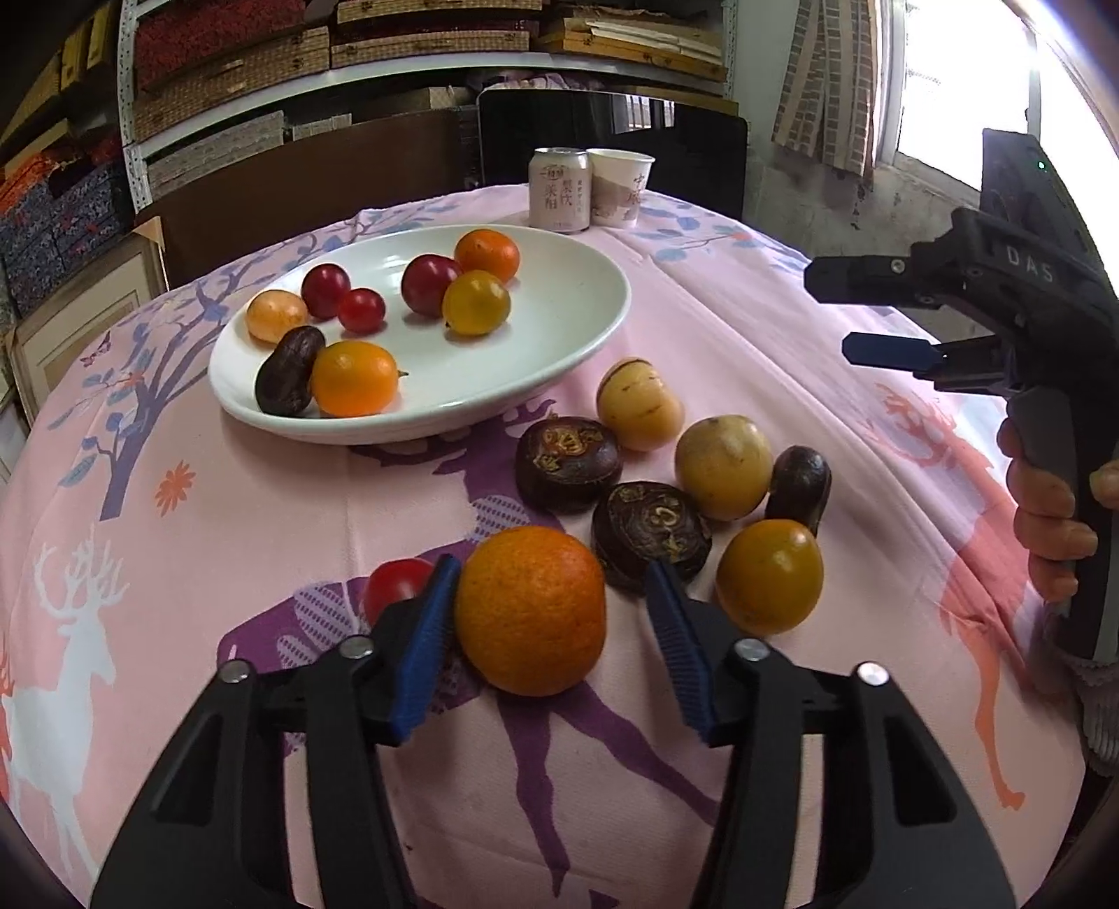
### Is the list [the paper cup, the red cherry tomato @ (429, 275)] already sorted by image x from smallest to largest, with x growing rightward?
no

### Scanning the image column by column from right to left, which do you reach first, the paper cup or the red cherry tomato @ (429, 275)?
the paper cup

### If a scanner read this picture from top to bottom, which of the dark fruit @ (568, 462) or the paper cup would get scanned last?
the dark fruit

